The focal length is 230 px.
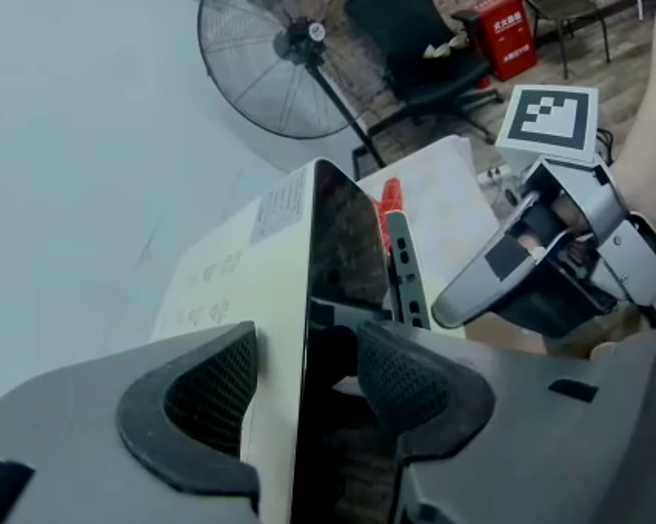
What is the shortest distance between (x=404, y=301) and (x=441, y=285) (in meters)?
0.239

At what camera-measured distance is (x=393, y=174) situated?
1.613 feet

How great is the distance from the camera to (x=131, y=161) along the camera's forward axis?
42.3cm

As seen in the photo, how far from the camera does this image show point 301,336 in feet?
0.331

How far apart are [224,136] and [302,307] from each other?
2.753 ft

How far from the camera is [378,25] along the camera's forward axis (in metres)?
0.997

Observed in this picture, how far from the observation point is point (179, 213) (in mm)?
527

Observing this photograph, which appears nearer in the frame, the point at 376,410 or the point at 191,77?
the point at 376,410

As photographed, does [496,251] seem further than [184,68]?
No

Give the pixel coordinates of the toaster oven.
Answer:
[247,265]

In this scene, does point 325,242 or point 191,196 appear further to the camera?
point 191,196

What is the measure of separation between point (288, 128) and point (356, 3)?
1.107 m

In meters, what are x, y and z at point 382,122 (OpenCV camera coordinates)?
(0.449, -1.051, 1.574)

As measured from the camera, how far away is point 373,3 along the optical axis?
0.894 metres

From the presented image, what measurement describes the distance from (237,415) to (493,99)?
7.094ft

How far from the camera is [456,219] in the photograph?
0.371 meters

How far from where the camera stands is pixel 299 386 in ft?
0.294

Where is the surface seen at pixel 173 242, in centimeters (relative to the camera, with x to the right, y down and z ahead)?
(-37.7, -3.3, 50.1)
